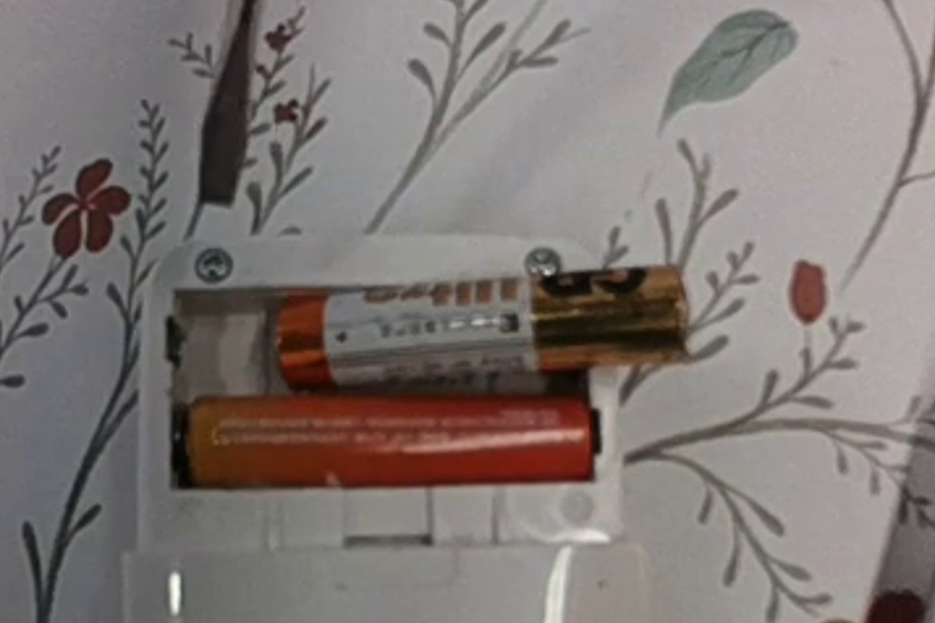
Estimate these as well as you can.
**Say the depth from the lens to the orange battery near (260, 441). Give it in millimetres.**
approximately 91 mm

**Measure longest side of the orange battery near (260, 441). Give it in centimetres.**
approximately 4 cm

